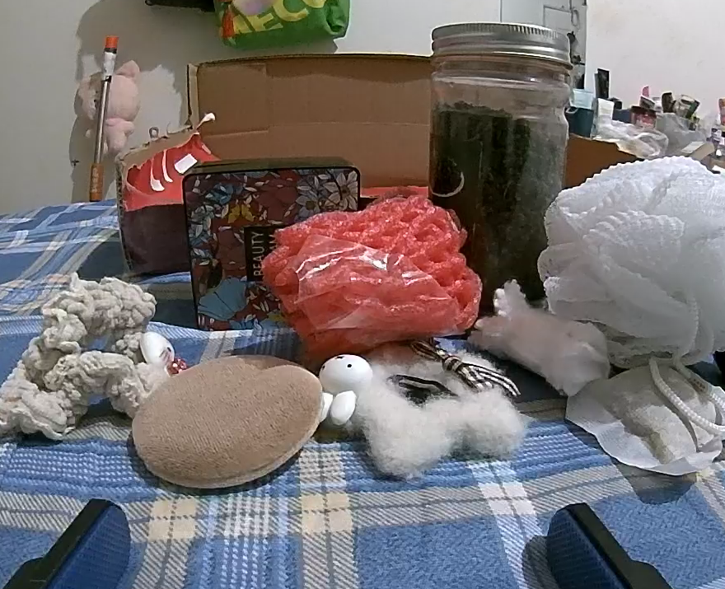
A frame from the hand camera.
From this vantage point, how far off is the point at x=160, y=240?
Around 25.1cm
From this vantage point, how far off is the point at x=471, y=385?
Around 14.8cm
From this vantage point, how far off is the point at x=132, y=527?
Around 10.1cm
From this vantage point, how far off is the point at x=715, y=382?
Around 16.9cm
From this vantage point, how far off is the point at x=85, y=14?
Around 109.9cm
